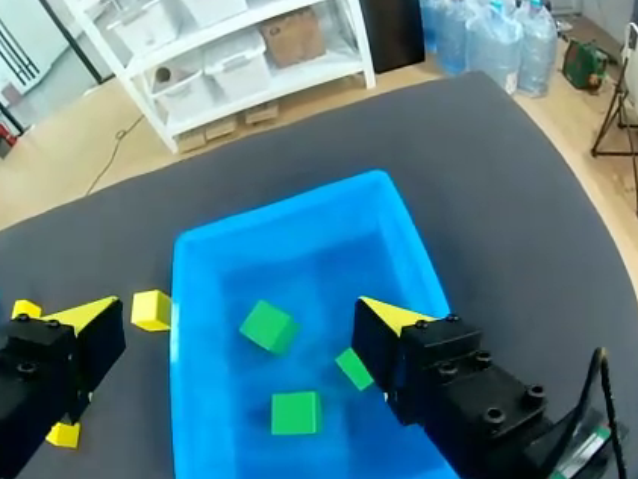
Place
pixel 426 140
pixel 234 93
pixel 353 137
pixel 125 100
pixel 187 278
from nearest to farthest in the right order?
pixel 187 278 < pixel 426 140 < pixel 353 137 < pixel 234 93 < pixel 125 100

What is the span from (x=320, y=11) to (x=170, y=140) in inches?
41.56

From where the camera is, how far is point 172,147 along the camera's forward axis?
1.523 m

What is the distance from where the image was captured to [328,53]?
146.8cm

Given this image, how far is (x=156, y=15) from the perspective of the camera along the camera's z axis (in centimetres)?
97.1

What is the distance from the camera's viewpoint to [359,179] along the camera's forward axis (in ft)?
0.741

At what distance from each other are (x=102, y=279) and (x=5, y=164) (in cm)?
417.3

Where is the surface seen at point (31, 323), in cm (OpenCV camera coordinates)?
(-6.9, 2.5, 5.4)

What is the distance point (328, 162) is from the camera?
0.337 m

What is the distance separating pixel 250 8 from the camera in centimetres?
107.0

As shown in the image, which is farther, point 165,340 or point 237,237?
point 165,340

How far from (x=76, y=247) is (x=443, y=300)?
45.1cm

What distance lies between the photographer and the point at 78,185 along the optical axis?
170.0cm

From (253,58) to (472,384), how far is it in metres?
1.480

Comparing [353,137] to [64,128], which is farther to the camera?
[64,128]

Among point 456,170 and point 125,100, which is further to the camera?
point 125,100

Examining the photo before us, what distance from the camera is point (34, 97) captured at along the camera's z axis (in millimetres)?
2429

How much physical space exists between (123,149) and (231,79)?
0.987 metres

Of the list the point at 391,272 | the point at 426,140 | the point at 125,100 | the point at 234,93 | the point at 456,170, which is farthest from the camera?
the point at 125,100

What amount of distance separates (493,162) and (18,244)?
74.3 cm

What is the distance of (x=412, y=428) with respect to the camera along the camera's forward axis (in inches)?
7.62

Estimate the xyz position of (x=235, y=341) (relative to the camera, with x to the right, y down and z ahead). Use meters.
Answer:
(-0.066, 0.088, 0.255)

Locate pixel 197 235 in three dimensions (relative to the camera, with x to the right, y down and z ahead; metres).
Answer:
(-0.092, -0.002, 0.233)
